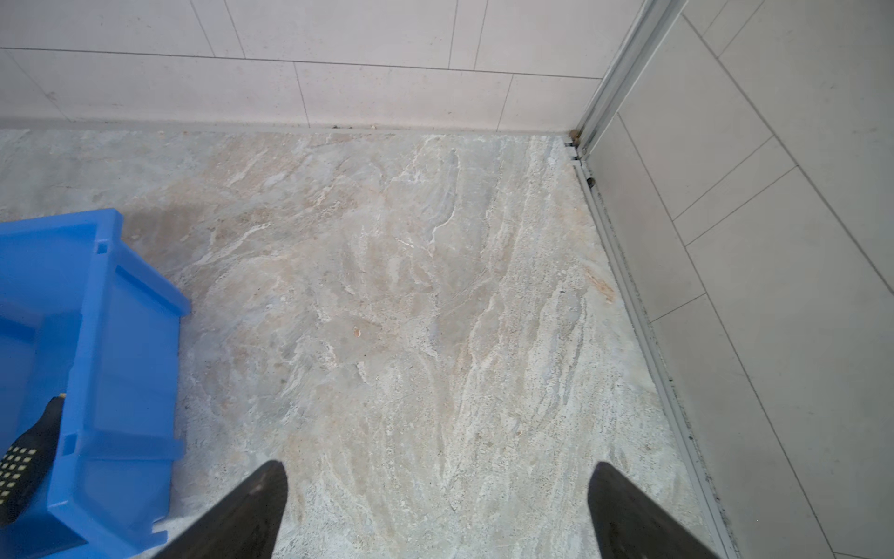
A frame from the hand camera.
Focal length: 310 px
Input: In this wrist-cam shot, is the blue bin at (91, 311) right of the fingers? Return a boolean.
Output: False
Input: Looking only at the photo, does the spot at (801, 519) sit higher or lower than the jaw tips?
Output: Lower.
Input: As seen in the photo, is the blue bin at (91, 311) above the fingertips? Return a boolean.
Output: True.
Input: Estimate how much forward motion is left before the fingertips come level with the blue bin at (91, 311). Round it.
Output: 13 centimeters.
